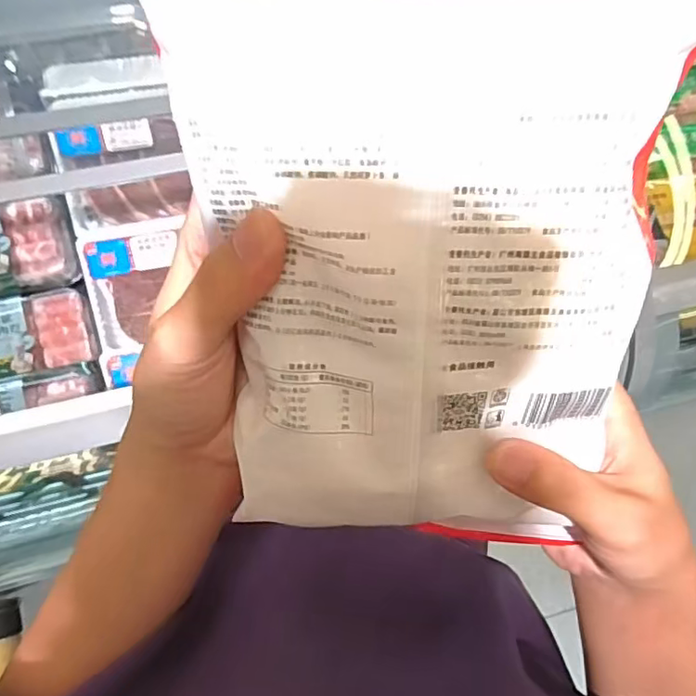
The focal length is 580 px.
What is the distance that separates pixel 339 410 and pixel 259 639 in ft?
0.464

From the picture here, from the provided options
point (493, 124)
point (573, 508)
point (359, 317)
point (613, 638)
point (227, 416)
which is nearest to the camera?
point (493, 124)

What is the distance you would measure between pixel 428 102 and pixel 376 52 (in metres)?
0.020

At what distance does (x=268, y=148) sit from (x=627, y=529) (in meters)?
0.195

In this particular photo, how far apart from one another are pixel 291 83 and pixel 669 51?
0.115 meters

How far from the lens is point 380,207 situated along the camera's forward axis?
0.604ft

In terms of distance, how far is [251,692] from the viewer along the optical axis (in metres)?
0.241

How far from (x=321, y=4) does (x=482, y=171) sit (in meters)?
0.065

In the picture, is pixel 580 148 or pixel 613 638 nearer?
pixel 580 148

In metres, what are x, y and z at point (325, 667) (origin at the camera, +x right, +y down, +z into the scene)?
(-0.011, 0.151, 0.255)

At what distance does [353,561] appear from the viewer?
1.155 ft

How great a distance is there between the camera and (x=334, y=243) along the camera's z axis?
192 millimetres

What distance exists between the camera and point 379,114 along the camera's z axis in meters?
0.180

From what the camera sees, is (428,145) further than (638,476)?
No

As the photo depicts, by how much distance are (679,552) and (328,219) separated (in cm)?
21.1

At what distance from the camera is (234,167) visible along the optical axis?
19.6cm

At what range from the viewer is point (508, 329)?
19.7 centimetres

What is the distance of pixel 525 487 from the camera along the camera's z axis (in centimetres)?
22.4

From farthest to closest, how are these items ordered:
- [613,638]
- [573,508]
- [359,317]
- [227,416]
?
[613,638] → [227,416] → [573,508] → [359,317]

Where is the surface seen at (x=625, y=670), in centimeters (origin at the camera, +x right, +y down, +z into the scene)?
(14.9, 17.3, 28.9)

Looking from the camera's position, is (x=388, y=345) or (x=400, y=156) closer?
(x=400, y=156)

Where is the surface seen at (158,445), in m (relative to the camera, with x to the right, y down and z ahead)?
(-0.086, 0.045, 0.260)

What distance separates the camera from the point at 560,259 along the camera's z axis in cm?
18.7
